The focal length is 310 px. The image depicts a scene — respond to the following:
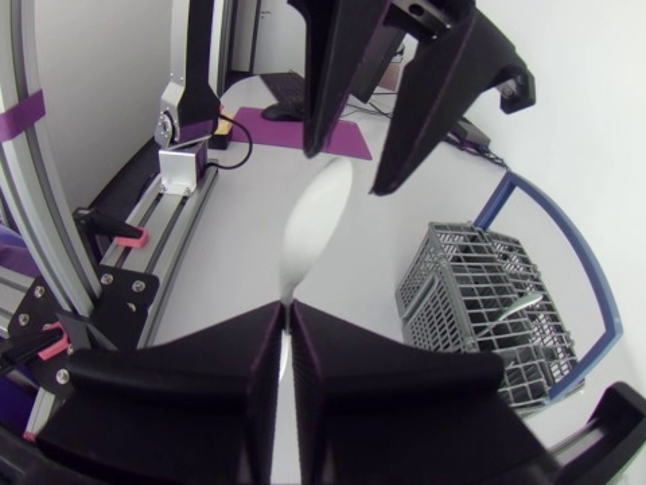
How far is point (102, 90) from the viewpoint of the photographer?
123.5cm

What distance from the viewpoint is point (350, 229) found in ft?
1.595

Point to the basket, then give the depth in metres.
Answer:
[463, 270], 0.281 metres

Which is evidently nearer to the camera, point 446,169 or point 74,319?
point 74,319

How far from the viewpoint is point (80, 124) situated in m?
1.148

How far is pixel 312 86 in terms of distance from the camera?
8.5 centimetres

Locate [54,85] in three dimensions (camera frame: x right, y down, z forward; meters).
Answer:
(-1.216, -0.717, 0.853)

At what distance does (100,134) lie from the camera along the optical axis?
1338 millimetres

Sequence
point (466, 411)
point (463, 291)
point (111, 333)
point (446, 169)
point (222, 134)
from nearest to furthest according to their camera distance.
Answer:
point (466, 411)
point (111, 333)
point (463, 291)
point (222, 134)
point (446, 169)

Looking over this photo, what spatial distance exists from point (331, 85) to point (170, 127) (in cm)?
34.4

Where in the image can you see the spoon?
(310, 236)

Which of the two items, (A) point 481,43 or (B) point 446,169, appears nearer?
(A) point 481,43

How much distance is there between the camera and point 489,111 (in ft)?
3.363

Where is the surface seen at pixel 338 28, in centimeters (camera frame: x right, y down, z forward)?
(0.6, -6.2, 7.4)

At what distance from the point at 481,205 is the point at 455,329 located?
1.702 feet

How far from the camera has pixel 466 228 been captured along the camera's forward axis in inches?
12.87

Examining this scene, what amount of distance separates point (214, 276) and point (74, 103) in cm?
150.6

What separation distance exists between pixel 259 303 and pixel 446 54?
1.058 feet

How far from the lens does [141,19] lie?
128.1 cm
